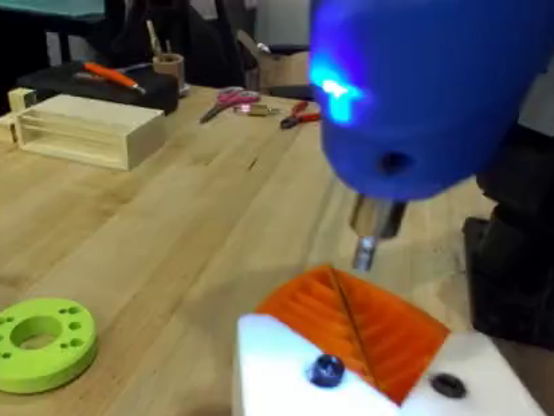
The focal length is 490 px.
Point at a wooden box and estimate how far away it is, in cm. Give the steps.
Pixel: (101, 133)
Opposite edges: (17, 119), (162, 144)
Apparent size = √((162 - 17)² + (144 - 119)²) = 147 px
Actual size ≈ 21.2 cm
Depth = focal length × actual size / apparent size = 490 × 21.2 / 147 = 70.7 cm
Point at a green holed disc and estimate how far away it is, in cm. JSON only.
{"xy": [35, 344], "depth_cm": 38.5}
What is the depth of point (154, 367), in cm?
37.3
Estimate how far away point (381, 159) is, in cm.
9.0
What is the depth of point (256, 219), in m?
0.564
